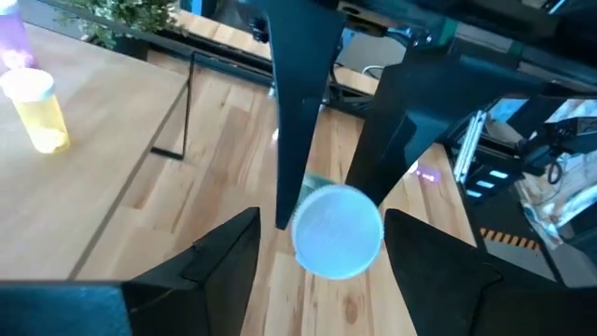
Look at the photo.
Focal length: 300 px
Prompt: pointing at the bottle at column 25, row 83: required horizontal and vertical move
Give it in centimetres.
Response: 19 to the left / 4 up

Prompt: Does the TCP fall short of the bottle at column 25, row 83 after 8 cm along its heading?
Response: yep

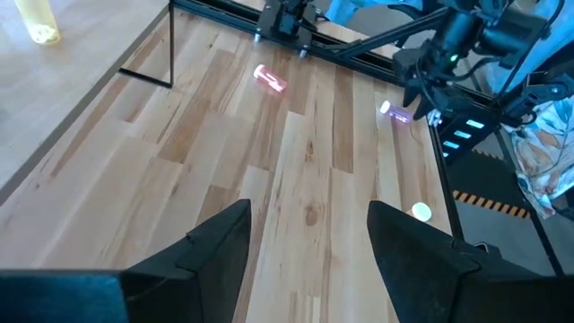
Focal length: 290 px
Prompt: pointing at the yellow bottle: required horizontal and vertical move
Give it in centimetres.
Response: 24 to the left / 9 up

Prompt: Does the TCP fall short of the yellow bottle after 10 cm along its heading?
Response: yep

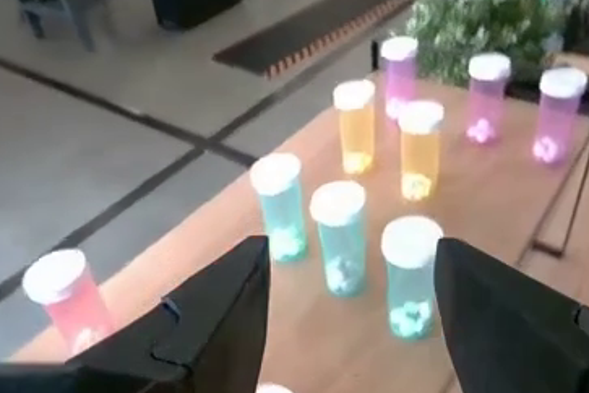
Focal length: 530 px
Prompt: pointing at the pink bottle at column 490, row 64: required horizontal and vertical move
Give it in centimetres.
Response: 11 to the right / 0 up

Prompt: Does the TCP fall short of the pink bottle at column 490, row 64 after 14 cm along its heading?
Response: yep

